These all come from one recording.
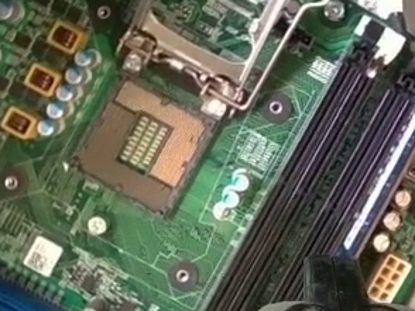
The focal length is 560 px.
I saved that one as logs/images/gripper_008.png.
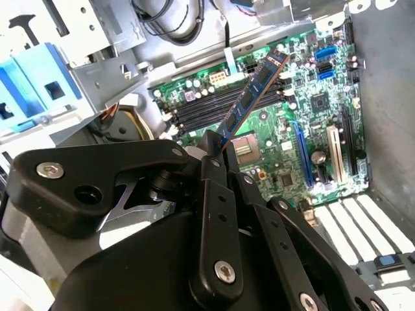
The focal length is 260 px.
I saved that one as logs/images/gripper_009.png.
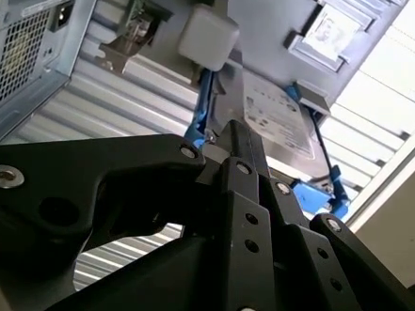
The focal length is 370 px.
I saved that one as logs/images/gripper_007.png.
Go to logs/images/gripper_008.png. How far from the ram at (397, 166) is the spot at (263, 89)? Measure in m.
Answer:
0.060 m.
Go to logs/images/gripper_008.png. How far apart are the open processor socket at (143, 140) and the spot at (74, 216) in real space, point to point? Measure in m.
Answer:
0.040 m.
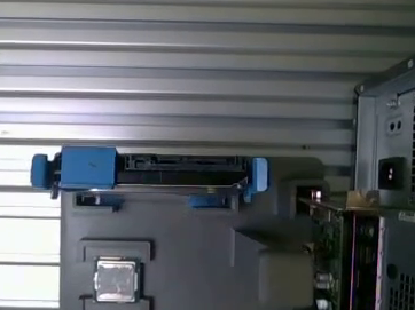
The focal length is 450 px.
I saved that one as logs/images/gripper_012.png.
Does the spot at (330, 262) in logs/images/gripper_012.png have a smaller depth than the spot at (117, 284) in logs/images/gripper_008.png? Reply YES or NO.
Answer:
NO.
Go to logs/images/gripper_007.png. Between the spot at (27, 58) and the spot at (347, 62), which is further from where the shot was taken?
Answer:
The spot at (347, 62).
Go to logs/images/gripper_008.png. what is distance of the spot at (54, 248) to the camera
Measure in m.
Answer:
0.230 m.
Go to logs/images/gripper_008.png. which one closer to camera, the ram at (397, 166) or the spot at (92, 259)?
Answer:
The ram at (397, 166).
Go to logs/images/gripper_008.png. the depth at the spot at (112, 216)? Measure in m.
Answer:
0.226 m.
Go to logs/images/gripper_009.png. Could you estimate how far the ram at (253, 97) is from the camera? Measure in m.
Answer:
0.142 m.
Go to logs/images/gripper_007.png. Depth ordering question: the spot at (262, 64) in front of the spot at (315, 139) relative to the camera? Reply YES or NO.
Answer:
NO.
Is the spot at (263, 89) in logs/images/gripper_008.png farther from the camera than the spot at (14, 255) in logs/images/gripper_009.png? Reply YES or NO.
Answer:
YES.
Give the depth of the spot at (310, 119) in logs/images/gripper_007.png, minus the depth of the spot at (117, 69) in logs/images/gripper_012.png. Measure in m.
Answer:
-0.056 m.
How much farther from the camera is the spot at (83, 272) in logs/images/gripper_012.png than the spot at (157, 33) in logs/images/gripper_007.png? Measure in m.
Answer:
0.049 m.
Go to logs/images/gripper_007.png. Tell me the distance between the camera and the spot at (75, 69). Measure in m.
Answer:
0.370 m.
